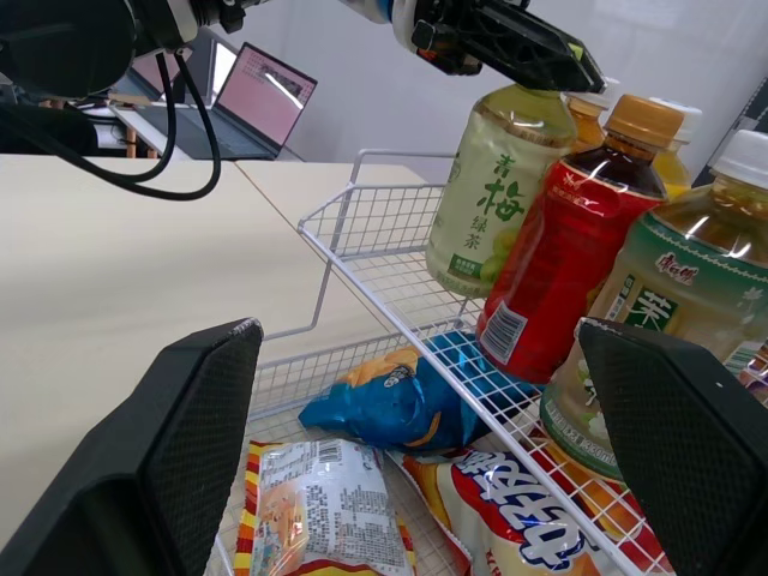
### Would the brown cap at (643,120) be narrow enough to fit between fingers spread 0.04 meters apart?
yep

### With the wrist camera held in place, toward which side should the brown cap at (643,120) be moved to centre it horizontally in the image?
left

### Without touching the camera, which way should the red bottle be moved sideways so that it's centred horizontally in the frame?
left

